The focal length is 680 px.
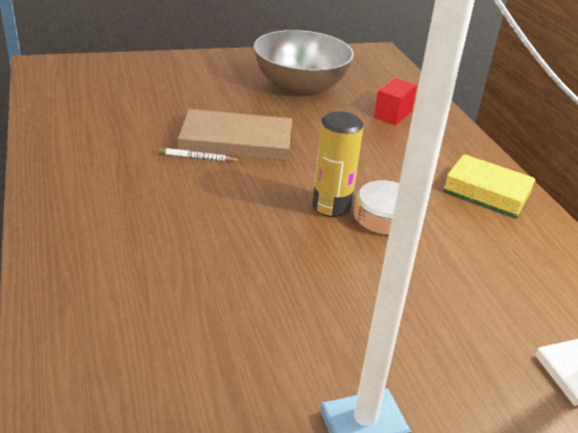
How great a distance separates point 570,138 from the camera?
1.327 m

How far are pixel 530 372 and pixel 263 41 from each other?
0.766 meters

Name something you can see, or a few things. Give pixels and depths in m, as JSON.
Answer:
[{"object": "sponge", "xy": [489, 186], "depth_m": 0.939}, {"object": "can", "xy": [337, 163], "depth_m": 0.856}, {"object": "pencil", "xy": [194, 154], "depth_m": 0.996}, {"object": "block", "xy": [395, 101], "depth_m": 1.110}]

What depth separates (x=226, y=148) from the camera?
100.8 centimetres

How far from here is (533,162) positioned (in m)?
1.448

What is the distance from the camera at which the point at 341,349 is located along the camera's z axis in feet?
2.353

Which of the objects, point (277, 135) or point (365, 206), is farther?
point (277, 135)

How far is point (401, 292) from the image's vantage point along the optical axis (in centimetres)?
52.8

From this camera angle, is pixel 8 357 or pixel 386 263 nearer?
pixel 386 263

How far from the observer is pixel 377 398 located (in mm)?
602

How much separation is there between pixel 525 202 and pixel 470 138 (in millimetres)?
191

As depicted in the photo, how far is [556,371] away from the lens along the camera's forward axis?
2.279ft

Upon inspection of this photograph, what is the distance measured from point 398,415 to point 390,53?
92.0 centimetres

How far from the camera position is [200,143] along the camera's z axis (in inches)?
39.60

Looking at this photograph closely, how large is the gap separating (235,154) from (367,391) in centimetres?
50.4

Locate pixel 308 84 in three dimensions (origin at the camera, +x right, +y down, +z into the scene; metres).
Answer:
(0.033, -0.222, 1.144)

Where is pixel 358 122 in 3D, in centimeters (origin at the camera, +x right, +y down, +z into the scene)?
(8.6, -11.6, 84.5)

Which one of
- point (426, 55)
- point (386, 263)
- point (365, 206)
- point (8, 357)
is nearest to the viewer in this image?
point (426, 55)
